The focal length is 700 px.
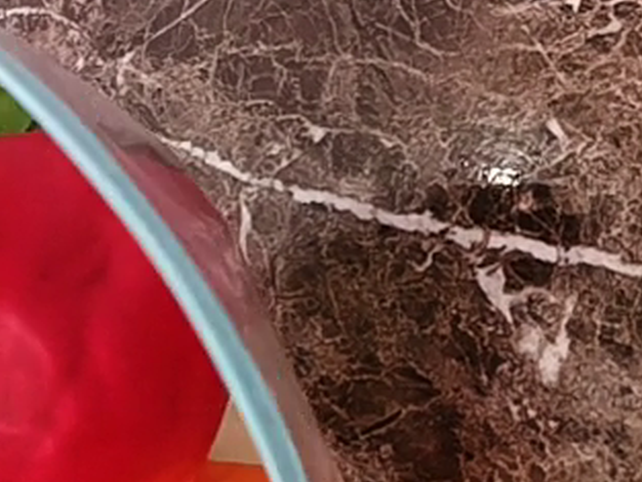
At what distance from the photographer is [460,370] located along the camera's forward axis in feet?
0.718

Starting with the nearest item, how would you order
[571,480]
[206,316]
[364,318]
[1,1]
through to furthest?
[206,316], [571,480], [364,318], [1,1]

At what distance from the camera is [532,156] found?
8.69 inches

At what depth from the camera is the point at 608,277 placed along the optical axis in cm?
19.9

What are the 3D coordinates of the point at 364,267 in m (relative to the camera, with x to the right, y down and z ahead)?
(0.015, 0.009, 0.246)

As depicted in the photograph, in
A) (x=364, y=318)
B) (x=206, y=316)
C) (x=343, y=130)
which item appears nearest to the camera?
(x=206, y=316)

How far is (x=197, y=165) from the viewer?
11.87 inches

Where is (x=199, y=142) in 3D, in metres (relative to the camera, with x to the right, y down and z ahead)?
(-0.053, -0.044, 0.305)

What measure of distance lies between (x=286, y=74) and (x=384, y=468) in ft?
0.527

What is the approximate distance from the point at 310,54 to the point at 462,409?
0.503 feet

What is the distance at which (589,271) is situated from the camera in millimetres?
203

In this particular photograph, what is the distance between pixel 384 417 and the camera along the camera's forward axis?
0.230m

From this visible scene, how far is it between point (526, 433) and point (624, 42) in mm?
130

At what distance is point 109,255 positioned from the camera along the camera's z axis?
10.2 centimetres

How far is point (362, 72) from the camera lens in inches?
10.44

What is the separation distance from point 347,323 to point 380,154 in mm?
62

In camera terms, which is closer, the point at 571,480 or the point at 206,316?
the point at 206,316

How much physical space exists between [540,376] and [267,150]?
0.462ft

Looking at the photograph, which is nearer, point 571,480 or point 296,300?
point 571,480

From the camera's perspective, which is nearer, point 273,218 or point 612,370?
point 612,370

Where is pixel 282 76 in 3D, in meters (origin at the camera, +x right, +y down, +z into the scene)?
(-0.016, -0.068, 0.287)

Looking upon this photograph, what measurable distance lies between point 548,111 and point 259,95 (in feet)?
0.408

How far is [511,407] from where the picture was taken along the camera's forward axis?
207 millimetres
